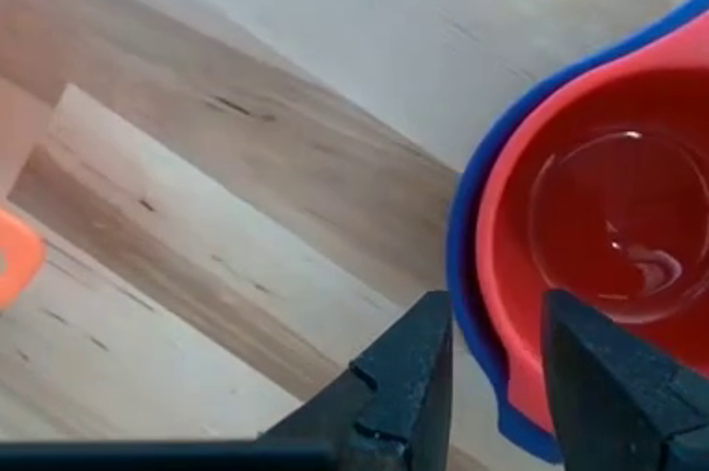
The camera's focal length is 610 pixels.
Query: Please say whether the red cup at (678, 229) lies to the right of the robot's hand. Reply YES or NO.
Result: YES.
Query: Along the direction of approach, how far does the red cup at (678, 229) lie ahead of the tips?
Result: Still 5cm.
